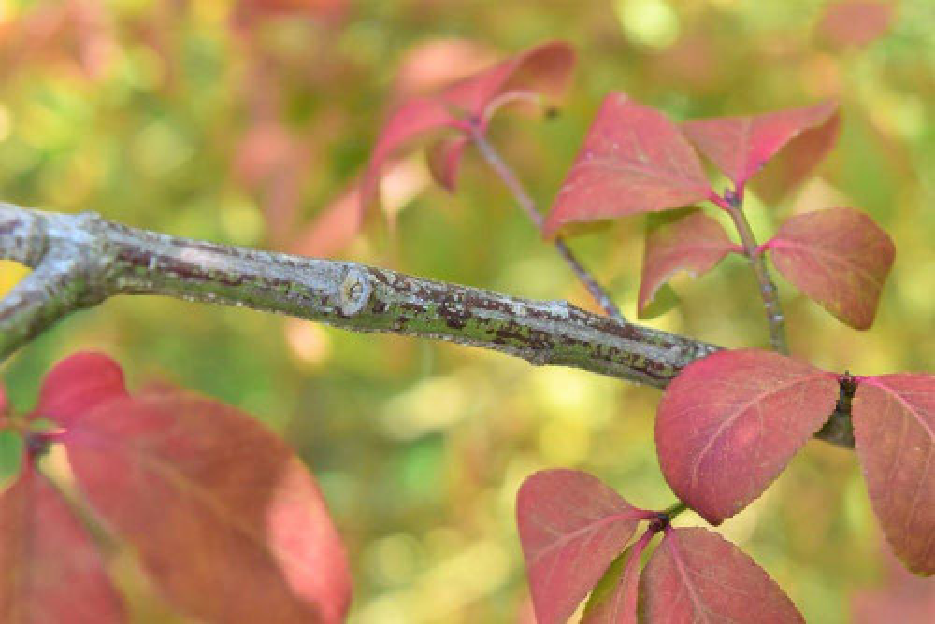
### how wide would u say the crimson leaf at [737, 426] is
32mm

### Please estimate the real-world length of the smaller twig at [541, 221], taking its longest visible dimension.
57mm

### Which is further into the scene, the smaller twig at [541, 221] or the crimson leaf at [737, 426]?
the smaller twig

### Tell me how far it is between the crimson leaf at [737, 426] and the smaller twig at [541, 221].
84mm

